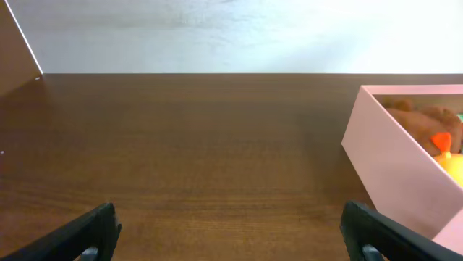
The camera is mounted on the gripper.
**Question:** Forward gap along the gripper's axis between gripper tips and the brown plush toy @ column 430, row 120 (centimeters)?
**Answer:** 18.6 cm

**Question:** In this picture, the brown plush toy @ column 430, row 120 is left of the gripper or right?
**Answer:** right

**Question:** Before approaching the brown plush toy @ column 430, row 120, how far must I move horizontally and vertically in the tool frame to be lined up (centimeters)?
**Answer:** right 23.7 cm, down 3.9 cm

